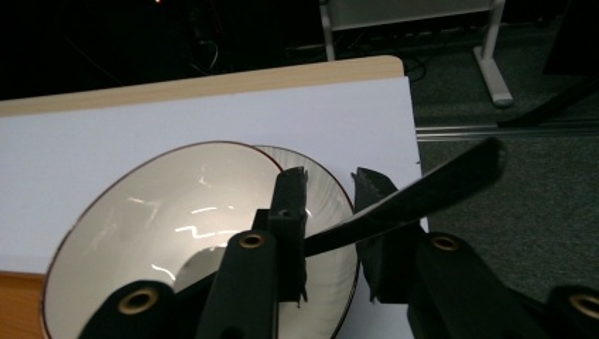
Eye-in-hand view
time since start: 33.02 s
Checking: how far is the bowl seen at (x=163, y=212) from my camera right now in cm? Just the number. 17.9
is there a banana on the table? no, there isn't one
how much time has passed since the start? 33.02 s
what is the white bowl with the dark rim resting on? it's on top of another pale, dark-rimmed dish on the table.
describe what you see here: a black gripper holds a dark, slim utensil over pale, dark-rimmed dishes on a white-topped table, with a grey carpet behind.
